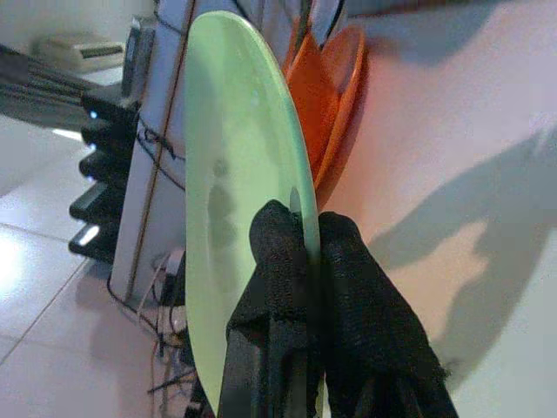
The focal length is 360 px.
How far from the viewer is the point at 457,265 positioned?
11.9 cm

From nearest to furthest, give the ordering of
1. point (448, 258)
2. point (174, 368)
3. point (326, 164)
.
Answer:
point (448, 258), point (326, 164), point (174, 368)

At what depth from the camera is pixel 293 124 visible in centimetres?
8.8

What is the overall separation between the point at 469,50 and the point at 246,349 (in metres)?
0.164

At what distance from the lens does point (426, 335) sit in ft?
0.209

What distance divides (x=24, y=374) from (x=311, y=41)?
0.654 meters

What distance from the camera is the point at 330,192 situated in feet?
0.899

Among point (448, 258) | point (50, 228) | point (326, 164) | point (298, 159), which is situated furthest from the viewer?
point (50, 228)

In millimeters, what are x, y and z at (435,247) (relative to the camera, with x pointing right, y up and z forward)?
(59, -14, 133)

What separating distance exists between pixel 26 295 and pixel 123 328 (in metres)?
0.194

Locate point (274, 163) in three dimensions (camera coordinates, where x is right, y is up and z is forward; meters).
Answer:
(-0.003, 0.020, 0.148)

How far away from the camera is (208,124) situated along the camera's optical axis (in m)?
0.206

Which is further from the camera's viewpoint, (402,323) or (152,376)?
(152,376)

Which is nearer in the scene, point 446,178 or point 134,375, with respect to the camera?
point 446,178

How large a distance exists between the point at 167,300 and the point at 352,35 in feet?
1.602

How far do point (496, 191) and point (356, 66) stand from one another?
0.705ft

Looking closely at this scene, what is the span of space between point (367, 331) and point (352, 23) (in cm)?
40.7

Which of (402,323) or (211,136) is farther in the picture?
(211,136)

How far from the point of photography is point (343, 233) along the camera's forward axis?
0.265 ft

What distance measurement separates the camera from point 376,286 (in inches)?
2.62

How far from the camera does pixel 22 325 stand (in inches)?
24.71

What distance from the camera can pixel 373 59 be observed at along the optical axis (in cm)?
27.9

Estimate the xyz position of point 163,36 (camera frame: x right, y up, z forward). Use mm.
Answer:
(-165, 245, 490)
